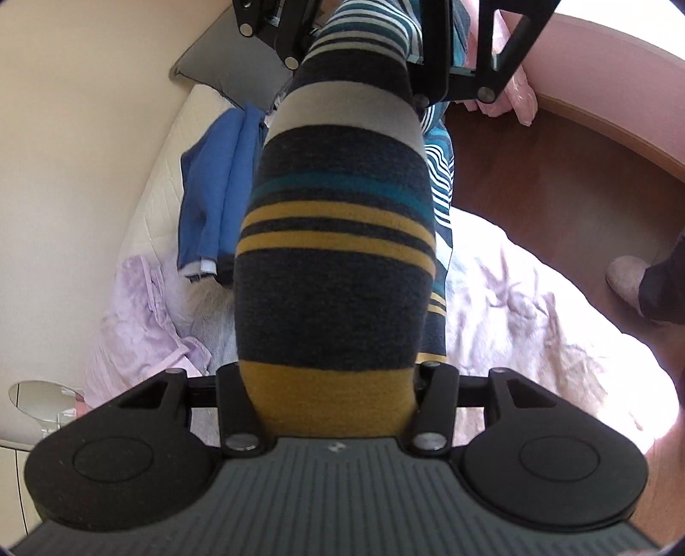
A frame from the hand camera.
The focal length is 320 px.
The distance from the camera to the spot at pixel (111, 78) comes out to 75 cm.
In this photo, of the spot at pixel (612, 289) and the spot at pixel (457, 349), the one closer to the camera is the spot at pixel (457, 349).
The spot at pixel (307, 343) appears at a camera distance of 7 cm.
Along the camera's viewing axis, the spot at pixel (305, 375) is 7 cm out.
The picture puts the spot at pixel (219, 80) at a depth of 86 cm.
The spot at pixel (280, 427) appears at a camera distance of 7 cm.
Taking depth into account, the spot at pixel (612, 289) and the spot at pixel (219, 80) are 141 cm apart.
